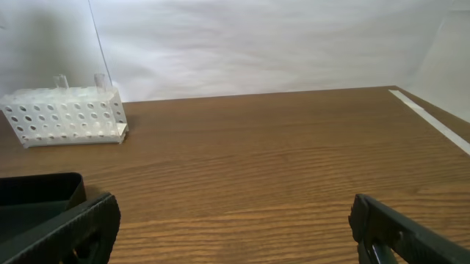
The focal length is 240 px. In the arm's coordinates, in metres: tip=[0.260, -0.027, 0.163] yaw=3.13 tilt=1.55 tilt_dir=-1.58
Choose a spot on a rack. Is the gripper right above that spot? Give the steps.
Rack: at (64, 117)
Where the gripper would land: below the picture
Gap right in the picture ~ -0.305 m
Gap up in the picture ~ 0.304 m
Picture right, in the arm's axes = (cos(yaw), sin(yaw)) = (cos(3.13), sin(3.13)) = (-1.000, 0.012)
Picture up, in the arm's axes = (-sin(yaw), cos(yaw)) = (-0.012, -1.000)
Move = gap right * picture right + gap up * picture up = -0.305 * (-1.000, 0.012) + 0.304 * (-0.012, -1.000) = (0.301, -0.308) m
Goal = tip + move = (0.260, -0.027) + (0.301, -0.308) = (0.561, -0.335) m
Length of the move = sqrt(0.301**2 + (-0.308)**2) = 0.431 m
Lined up (within 0.02 m)? 0.431 >= 0.02, so no
